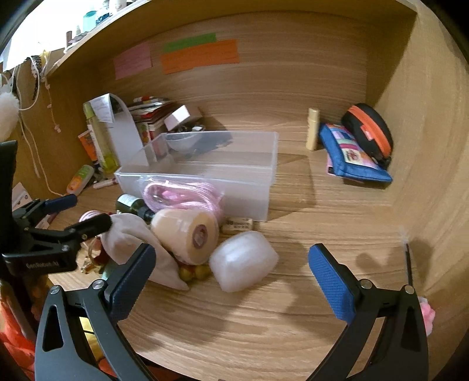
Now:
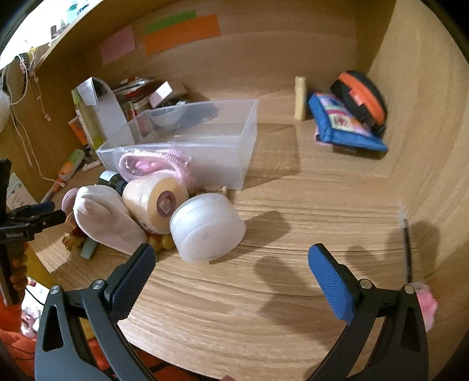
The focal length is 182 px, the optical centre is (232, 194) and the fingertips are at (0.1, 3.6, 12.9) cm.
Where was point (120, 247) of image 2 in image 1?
[154, 277]
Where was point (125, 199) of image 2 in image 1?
[155, 229]
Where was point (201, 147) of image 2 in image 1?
[232, 182]
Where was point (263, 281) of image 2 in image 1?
[292, 304]
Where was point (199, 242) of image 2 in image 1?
[239, 274]
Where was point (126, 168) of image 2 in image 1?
[153, 197]
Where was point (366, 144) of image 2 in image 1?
[374, 177]
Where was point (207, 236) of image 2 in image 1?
[247, 268]
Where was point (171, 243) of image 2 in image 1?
[204, 273]
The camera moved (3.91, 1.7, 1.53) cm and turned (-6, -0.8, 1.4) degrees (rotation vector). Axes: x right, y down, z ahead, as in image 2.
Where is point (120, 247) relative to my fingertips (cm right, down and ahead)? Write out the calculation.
In image 1: (154, 277)
Lens distortion: too large to triangulate
Depth ~ 15.4 cm
Right of the camera ~ -11.4 cm
Down from the camera ~ 5.4 cm
From the fingertips = (right, down, depth) - fingertips = (-11.4, 5.4, 15.4) - (0.1, 3.6, 12.9) = (-11.5, 1.8, 2.5) cm
Between the fingers? no
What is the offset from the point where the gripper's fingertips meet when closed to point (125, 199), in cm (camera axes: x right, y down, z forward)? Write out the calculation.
In image 1: (155, 229)
Lens distortion: too large to triangulate
Depth ~ 18.7 cm
Right of the camera ~ -12.6 cm
Down from the camera ~ 0.6 cm
From the fingertips = (right, down, depth) - fingertips = (-12.6, 0.6, 18.7) - (0.1, 3.6, 12.9) = (-12.7, -3.0, 5.8) cm
Between the fingers? no
